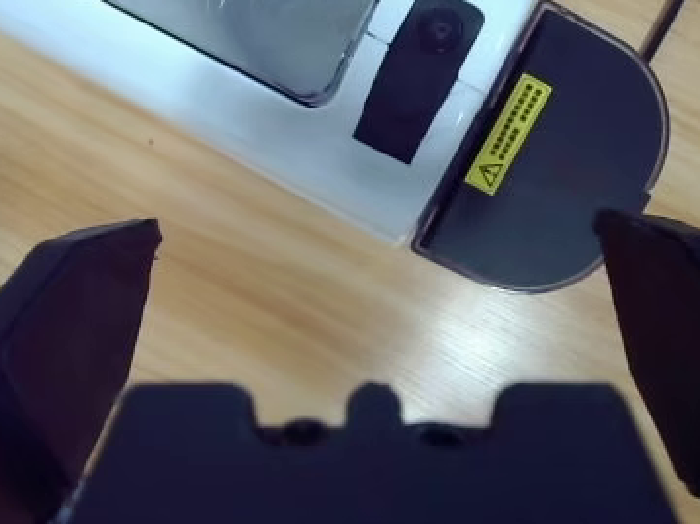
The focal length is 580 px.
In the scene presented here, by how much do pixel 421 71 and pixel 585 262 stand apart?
102mm

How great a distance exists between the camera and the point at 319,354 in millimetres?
406

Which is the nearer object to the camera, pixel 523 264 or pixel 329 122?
pixel 329 122

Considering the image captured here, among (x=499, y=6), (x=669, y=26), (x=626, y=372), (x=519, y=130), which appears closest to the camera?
(x=499, y=6)

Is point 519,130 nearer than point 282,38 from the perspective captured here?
No

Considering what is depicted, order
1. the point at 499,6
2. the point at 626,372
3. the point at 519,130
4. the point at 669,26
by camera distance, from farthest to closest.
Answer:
the point at 626,372 > the point at 669,26 > the point at 519,130 > the point at 499,6

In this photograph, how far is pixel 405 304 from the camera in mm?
395

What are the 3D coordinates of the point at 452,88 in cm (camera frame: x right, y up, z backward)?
(3.0, 5.0, -16.6)

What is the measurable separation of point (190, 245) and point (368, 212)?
0.240 m

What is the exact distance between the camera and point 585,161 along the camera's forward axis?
212 millimetres

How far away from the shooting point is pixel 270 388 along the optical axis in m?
0.412

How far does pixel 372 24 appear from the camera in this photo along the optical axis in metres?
0.165

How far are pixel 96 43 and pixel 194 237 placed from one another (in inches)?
8.85

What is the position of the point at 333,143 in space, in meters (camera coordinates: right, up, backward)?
(-0.005, 0.037, -0.179)

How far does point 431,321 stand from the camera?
395 mm

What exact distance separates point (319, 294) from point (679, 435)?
12.57 inches

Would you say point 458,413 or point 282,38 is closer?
point 282,38

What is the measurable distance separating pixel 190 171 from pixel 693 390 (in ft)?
1.190

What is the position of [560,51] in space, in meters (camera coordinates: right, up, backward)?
(0.077, 0.077, -0.208)

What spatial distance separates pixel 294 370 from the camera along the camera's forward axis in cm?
40.9

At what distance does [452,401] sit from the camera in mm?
400

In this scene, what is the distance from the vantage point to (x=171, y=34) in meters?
0.175

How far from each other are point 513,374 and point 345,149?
266mm
